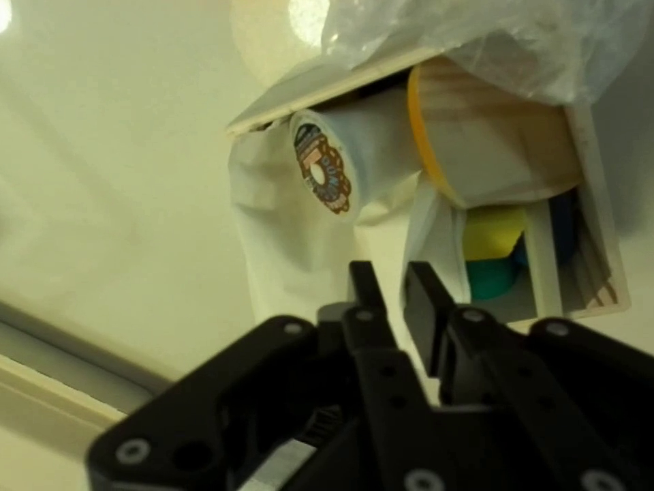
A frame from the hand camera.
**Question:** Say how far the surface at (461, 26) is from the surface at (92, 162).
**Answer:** It comes to 236 mm.

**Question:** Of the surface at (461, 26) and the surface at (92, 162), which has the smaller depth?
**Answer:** That's the surface at (461, 26).

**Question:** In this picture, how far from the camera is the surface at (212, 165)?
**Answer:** 293 mm, roughly.

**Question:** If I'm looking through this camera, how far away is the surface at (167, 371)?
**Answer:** 403 mm or so.

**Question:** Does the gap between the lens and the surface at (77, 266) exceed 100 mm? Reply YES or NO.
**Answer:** YES

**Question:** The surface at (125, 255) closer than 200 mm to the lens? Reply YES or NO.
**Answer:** NO

